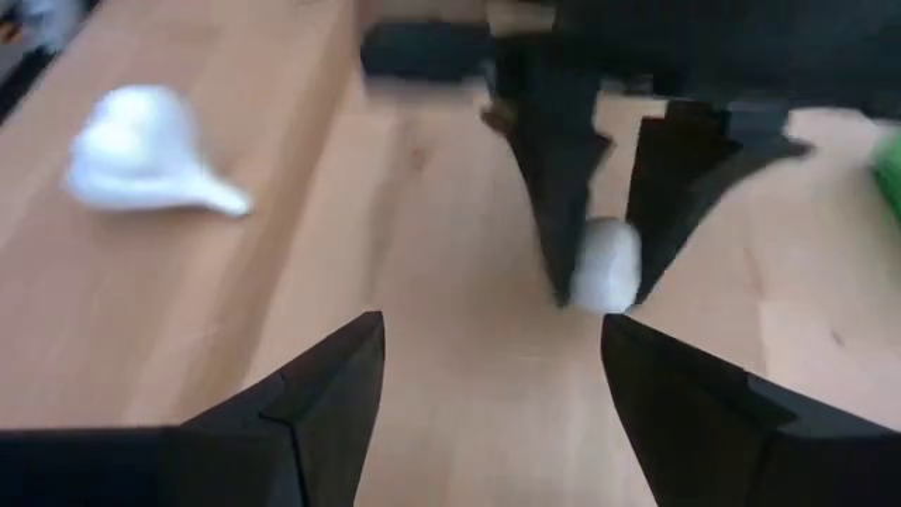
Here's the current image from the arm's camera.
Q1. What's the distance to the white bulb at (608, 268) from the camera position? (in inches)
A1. 6.5

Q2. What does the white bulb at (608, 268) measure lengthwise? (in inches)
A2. 1.4

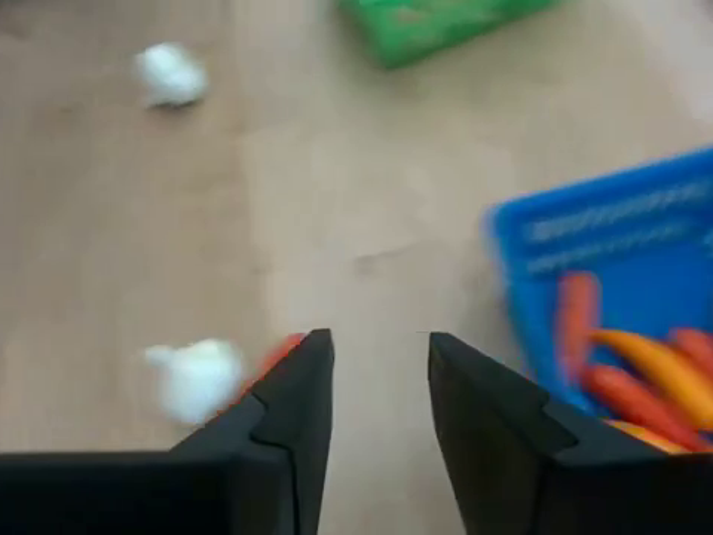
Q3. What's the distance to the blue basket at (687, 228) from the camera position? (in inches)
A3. 8.1

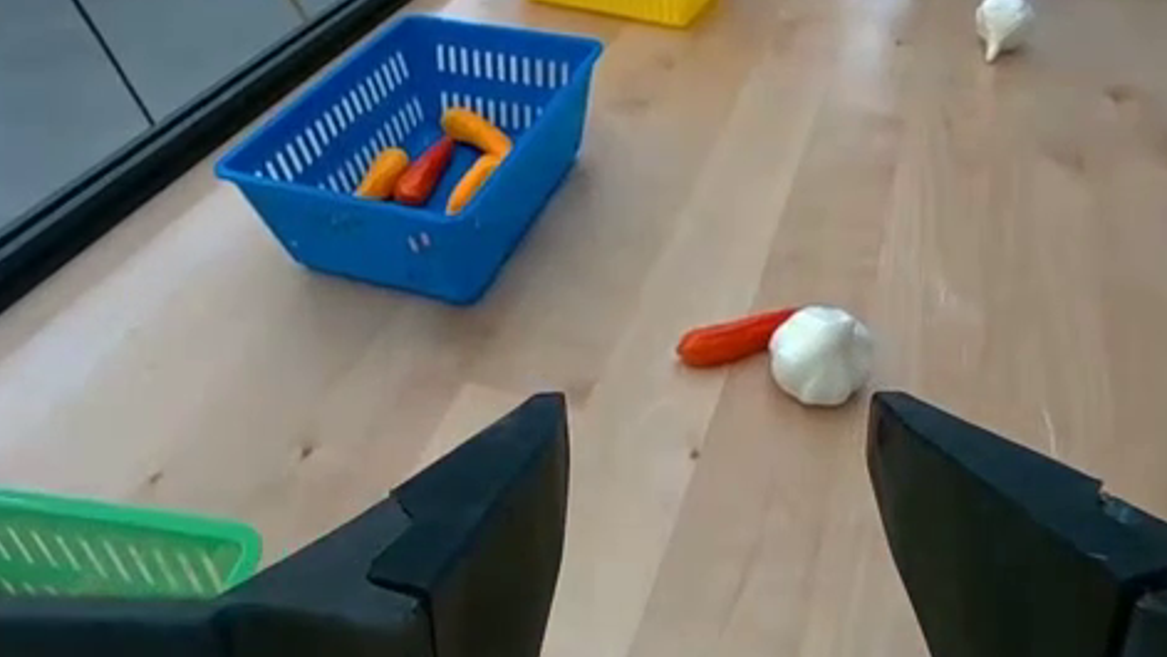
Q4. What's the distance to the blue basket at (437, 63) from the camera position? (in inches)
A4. 16.5

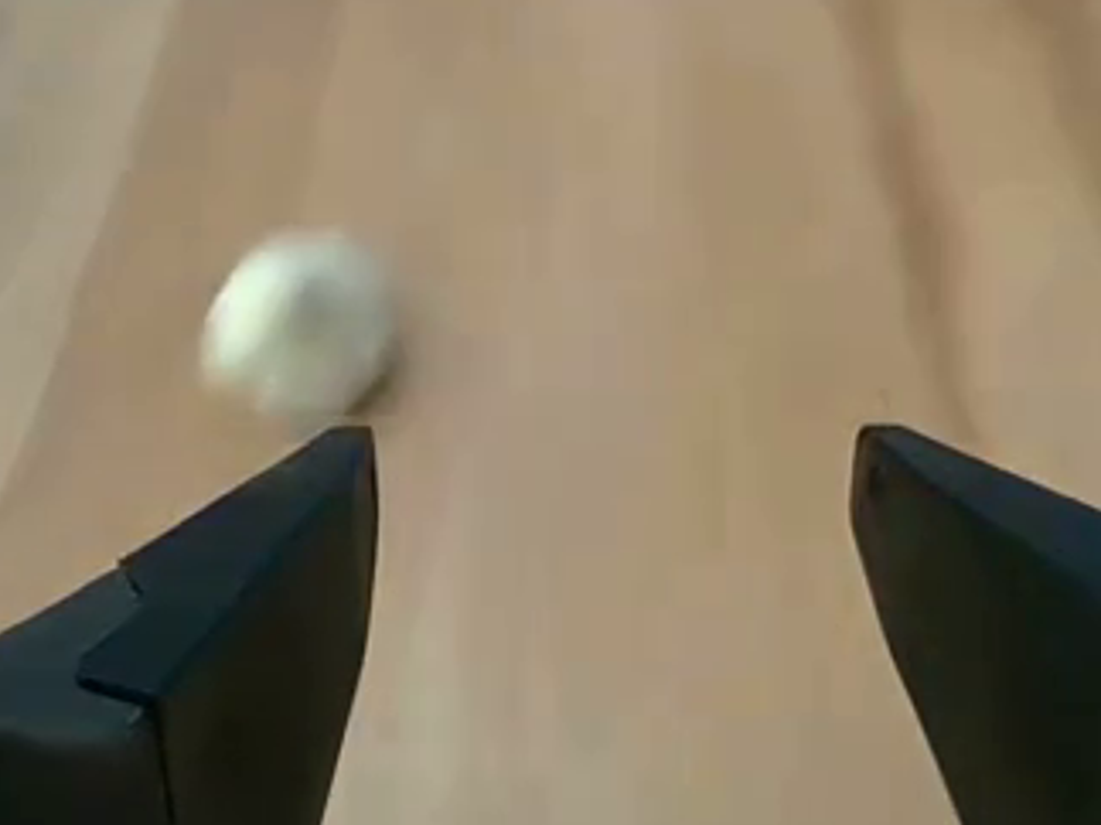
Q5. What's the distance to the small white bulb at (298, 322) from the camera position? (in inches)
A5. 8.6

